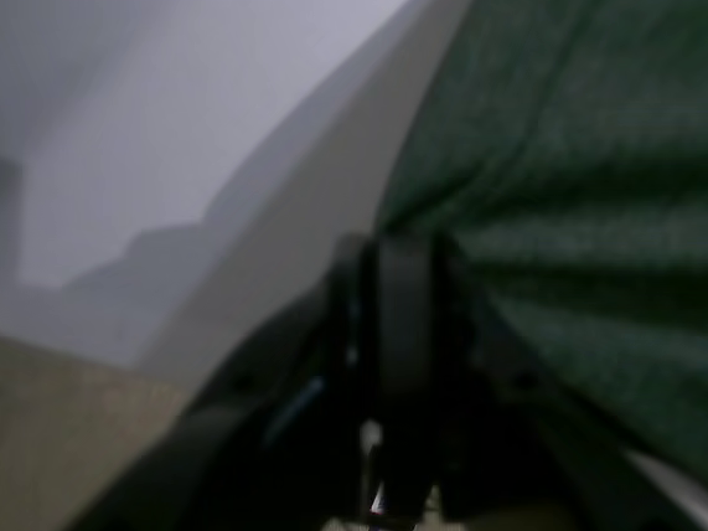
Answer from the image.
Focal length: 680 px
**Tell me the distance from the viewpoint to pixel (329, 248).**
18.4 cm

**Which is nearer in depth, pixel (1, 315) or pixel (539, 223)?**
pixel (539, 223)

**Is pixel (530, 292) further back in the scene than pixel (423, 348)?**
yes

